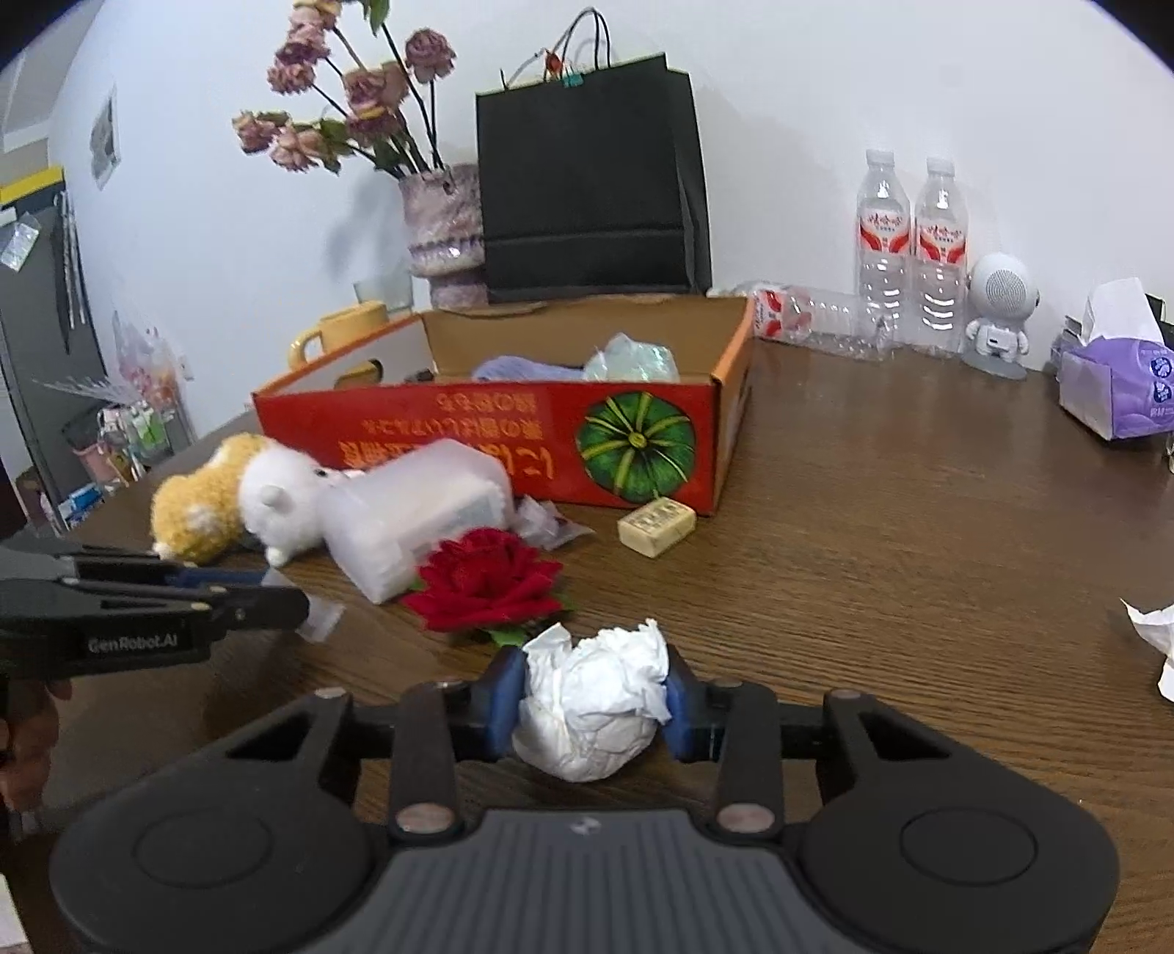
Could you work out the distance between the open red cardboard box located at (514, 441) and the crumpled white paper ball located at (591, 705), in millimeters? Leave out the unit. 191
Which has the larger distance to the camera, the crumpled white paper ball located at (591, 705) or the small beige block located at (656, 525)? small beige block
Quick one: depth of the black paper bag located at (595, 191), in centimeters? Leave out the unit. 51.1
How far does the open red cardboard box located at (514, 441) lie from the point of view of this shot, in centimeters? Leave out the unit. 28.3
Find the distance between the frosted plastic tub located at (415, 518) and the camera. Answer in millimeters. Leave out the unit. 233
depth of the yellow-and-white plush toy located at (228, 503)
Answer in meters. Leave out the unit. 0.273
